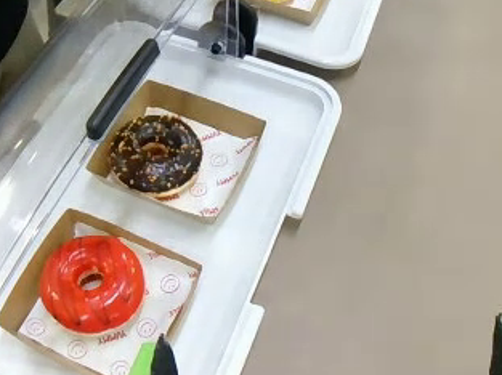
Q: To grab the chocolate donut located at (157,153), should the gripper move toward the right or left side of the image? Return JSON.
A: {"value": "left"}
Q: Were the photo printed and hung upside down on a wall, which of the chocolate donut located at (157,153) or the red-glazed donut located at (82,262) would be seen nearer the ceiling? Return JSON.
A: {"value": "the red-glazed donut"}
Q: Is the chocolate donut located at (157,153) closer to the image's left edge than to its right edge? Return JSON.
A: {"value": "yes"}
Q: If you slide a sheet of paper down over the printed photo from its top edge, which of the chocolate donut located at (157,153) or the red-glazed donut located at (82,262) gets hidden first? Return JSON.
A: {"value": "the chocolate donut"}
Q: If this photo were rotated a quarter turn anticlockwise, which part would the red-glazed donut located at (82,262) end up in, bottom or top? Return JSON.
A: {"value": "bottom"}
